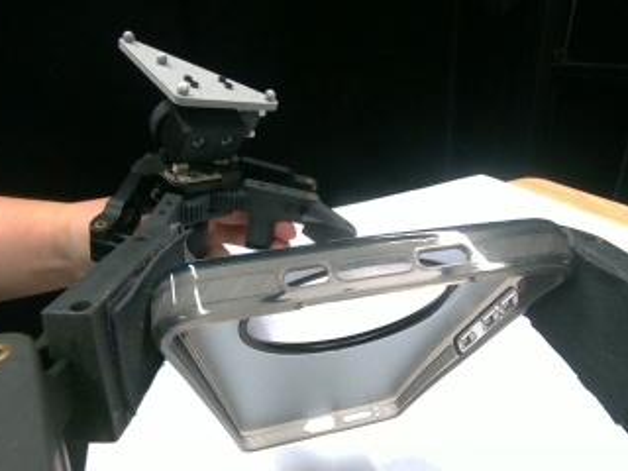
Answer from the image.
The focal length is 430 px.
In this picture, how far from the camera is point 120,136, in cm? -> 96.9 cm
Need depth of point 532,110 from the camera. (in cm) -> 135.8 cm
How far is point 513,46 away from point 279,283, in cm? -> 158.1 cm
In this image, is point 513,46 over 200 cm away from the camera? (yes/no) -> No
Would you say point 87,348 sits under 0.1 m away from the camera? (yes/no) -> Yes
